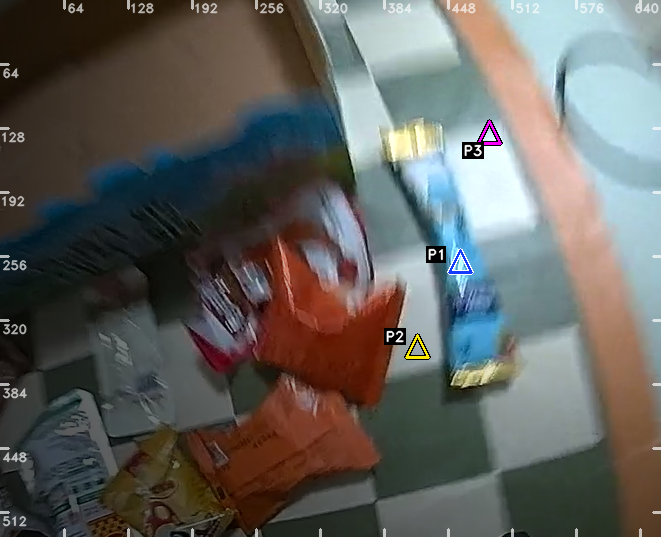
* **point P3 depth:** 33.4 centimeters
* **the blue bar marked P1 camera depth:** 31.1 centimeters
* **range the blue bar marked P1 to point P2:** 5.9 centimeters
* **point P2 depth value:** 30.1 centimeters
